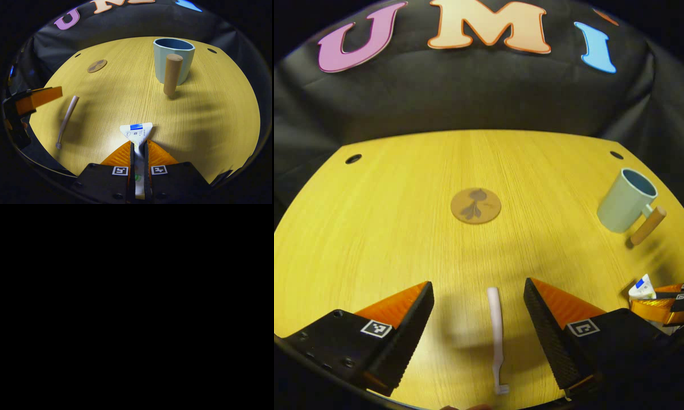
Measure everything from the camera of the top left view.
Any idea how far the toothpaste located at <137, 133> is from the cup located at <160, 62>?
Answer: 14.3 cm.
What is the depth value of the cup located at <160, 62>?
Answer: 14.9 cm.
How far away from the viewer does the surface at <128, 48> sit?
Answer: 34.3 cm.
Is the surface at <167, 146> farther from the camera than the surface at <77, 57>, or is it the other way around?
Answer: The surface at <77, 57>.
